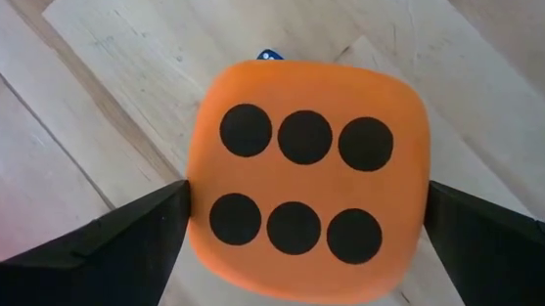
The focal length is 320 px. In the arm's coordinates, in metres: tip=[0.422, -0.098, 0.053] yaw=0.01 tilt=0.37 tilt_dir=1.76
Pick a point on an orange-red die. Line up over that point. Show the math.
Orange-red die: at (310, 188)
Spot straight below the gripper: (307, 192)
Gap right in the picture ≈ 0.001 m
Gap up in the picture ≈ 0.003 m
Picture right, in the arm's axes = (cos(yaw), sin(yaw)) = (cos(0.01), sin(0.01)) = (1.000, 0.010)
Picture up, in the arm's axes = (-sin(yaw), cos(yaw)) = (-0.010, 1.000)
Move = gap right × picture right + gap up × picture up = 0.001 × (1.000, 0.010) + 0.003 × (-0.010, 1.000) = (0.001, 0.003) m
Target = tip + move = (0.422, -0.098) + (0.001, 0.003) = (0.423, -0.095) m
Length of the move = √(0.001² + 0.003²) = 0.003 m
Lined up before moving (within 0.02 m)? 0.003 < 0.02, so yes
